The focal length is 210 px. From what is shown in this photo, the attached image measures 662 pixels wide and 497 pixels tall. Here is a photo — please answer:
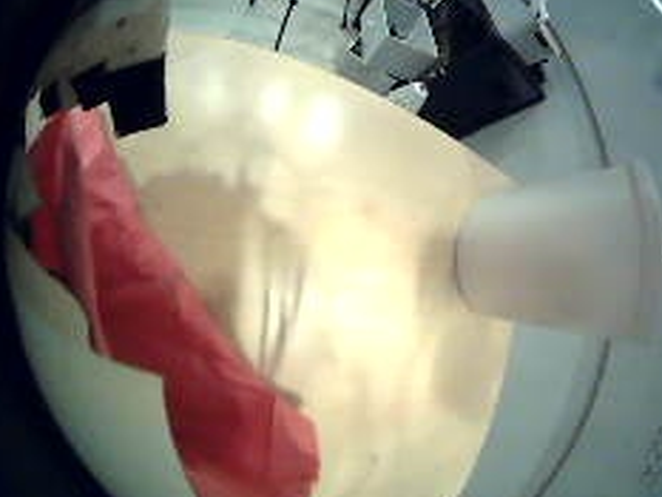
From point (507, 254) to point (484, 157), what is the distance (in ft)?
3.116

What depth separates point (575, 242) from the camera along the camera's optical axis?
92mm

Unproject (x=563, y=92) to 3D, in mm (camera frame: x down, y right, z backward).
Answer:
(-629, 887, -360)

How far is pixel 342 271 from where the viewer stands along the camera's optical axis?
0.186m

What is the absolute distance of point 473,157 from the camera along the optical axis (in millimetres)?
238

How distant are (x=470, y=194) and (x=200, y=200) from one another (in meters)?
0.296

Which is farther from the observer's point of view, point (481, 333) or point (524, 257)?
point (481, 333)

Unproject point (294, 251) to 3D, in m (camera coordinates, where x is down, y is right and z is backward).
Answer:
(0.003, -0.030, -0.175)

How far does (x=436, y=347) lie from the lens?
0.706 ft

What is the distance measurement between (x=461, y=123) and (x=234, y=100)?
1.121m

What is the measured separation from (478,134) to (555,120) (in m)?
0.416

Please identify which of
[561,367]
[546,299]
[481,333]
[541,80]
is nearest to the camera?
[546,299]

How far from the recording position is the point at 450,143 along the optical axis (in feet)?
0.739

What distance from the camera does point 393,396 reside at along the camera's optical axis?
0.200 m

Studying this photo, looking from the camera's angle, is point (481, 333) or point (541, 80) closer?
point (481, 333)

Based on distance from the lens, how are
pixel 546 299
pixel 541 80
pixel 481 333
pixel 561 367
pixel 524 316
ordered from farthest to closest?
pixel 541 80 > pixel 561 367 > pixel 481 333 > pixel 524 316 > pixel 546 299

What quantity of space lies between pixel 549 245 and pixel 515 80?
0.904 metres

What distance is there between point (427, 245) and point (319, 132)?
0.159m

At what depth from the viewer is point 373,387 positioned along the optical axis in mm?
193

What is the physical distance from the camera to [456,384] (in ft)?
0.744

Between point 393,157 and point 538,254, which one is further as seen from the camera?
point 393,157

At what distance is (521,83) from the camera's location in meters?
0.457

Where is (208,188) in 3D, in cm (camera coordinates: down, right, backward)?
(-4.3, -9.6, -15.6)
